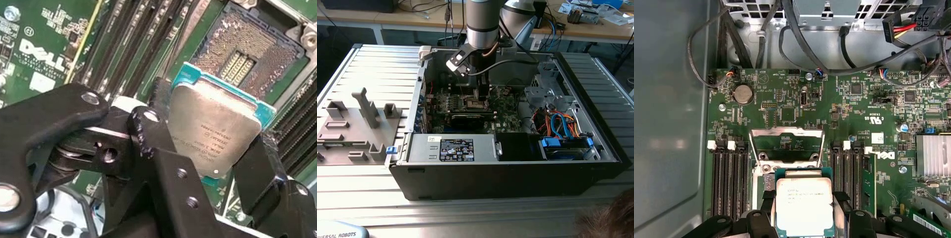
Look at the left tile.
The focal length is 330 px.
sensor-to-cpu at (215, 126) distance (cm)	14
the point at (79, 128) compared to the point at (194, 109), nearer	point at (79, 128)
closer one (the point at (243, 134), the point at (307, 143))	point at (243, 134)
depth of the point at (261, 141) (cm)	14
the point at (248, 230) vs the point at (241, 139) farther	point at (241, 139)
